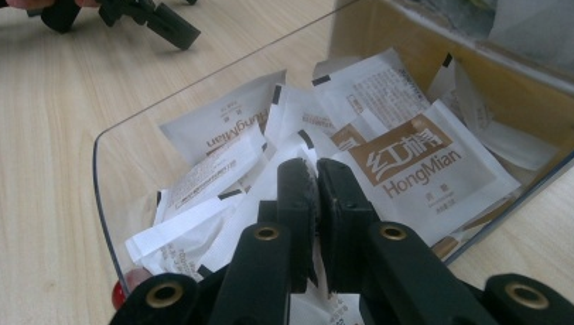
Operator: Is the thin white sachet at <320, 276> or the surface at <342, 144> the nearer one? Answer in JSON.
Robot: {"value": "thin white sachet at <320, 276>"}
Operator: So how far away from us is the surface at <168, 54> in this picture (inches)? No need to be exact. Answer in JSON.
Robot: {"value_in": 11}
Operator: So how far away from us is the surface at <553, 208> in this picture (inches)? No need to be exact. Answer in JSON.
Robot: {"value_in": 7}
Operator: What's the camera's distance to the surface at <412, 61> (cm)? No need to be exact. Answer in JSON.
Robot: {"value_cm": 16}
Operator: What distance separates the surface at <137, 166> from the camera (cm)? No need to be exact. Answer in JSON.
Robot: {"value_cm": 19}
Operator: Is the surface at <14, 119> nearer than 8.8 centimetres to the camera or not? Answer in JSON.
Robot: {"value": false}
